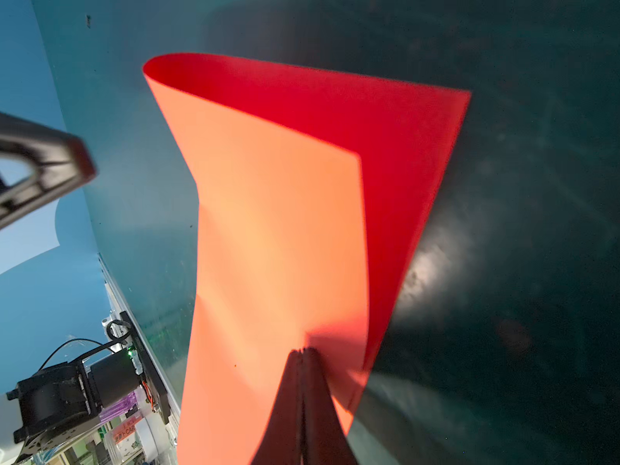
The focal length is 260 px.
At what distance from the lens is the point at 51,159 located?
0.257 feet

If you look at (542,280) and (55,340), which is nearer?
(542,280)

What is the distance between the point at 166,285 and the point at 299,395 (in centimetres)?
19.0

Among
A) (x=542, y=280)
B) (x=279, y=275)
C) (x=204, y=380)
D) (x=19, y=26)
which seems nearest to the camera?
(x=542, y=280)

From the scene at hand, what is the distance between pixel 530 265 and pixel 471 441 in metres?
0.044

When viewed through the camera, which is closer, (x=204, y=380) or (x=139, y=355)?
(x=204, y=380)

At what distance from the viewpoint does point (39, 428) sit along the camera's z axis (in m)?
0.313

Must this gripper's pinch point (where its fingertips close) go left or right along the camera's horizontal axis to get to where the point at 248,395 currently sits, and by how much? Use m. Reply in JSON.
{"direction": "left", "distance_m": 0.028}

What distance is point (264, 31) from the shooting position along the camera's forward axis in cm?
7.1

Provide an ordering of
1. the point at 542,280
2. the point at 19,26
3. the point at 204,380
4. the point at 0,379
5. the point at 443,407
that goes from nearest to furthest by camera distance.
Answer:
the point at 542,280 → the point at 443,407 → the point at 204,380 → the point at 19,26 → the point at 0,379

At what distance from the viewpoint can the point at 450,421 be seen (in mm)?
68

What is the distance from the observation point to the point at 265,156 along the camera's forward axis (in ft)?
0.240

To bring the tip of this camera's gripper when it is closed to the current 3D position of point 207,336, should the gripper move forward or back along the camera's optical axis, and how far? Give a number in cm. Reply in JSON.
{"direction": "forward", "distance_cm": 7.2}

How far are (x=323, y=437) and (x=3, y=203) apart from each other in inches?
4.61

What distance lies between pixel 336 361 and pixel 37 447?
1.477 feet

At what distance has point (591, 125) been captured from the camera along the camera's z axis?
38 mm

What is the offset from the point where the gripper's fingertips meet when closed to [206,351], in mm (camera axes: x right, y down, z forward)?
(-64, 29, 79)

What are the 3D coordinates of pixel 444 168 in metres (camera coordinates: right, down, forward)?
(0.026, -0.012, 0.052)

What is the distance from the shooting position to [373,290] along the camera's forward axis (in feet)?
0.223

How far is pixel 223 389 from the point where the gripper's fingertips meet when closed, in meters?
0.104

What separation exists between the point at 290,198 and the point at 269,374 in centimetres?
8.5

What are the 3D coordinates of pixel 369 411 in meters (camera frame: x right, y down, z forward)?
(0.019, 0.053, 0.087)

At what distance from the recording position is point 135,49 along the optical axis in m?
0.138

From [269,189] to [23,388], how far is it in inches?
18.76

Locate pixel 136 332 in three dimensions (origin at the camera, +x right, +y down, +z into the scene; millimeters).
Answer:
(-291, 155, 431)

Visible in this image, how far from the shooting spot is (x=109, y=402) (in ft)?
1.245
